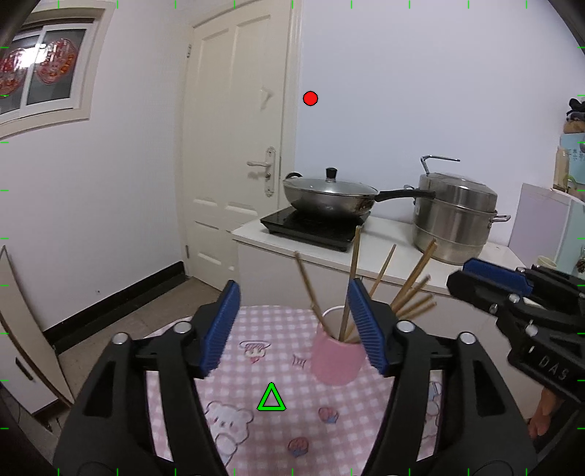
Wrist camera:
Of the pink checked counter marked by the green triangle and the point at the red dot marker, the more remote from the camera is the point at the red dot marker.
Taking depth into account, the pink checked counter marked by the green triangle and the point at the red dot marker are 106.3 centimeters apart.
